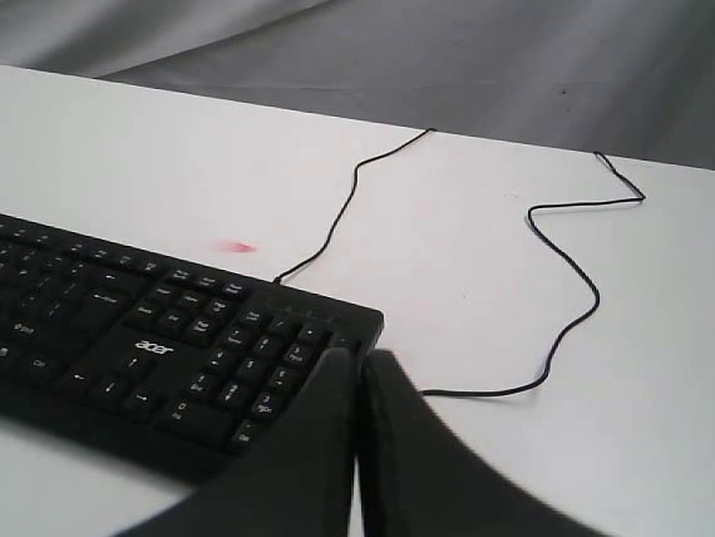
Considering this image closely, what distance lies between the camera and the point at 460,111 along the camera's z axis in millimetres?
1231

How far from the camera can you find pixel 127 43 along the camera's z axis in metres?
1.293

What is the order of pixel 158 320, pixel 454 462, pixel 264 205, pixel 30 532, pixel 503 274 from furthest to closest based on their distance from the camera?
pixel 264 205, pixel 503 274, pixel 158 320, pixel 30 532, pixel 454 462

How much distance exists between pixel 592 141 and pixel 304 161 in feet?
2.618

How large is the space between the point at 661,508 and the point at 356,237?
0.913 ft

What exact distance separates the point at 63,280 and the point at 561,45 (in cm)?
101.1

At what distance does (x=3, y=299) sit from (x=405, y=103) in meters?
0.988

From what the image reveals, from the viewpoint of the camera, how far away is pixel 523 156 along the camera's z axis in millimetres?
646

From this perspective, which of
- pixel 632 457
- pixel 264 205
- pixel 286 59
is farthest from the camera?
pixel 286 59

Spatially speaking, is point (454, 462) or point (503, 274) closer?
point (454, 462)

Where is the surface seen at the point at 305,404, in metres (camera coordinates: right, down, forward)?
(-0.008, 0.020, 0.093)

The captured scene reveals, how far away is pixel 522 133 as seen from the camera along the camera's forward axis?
48.47 inches

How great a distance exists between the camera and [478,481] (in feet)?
0.235

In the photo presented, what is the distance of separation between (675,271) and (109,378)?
41.3 centimetres

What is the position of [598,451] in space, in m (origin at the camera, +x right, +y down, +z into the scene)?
(0.130, 0.098, 0.340)

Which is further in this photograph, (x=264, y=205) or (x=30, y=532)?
(x=264, y=205)

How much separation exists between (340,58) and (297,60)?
0.297 ft

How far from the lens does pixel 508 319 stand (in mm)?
426

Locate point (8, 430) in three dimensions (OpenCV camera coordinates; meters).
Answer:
(-0.179, 0.083, 0.319)

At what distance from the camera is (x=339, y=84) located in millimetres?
1253

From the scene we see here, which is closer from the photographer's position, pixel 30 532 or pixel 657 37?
pixel 30 532

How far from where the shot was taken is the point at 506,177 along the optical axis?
605mm

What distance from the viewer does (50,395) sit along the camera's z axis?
319 mm
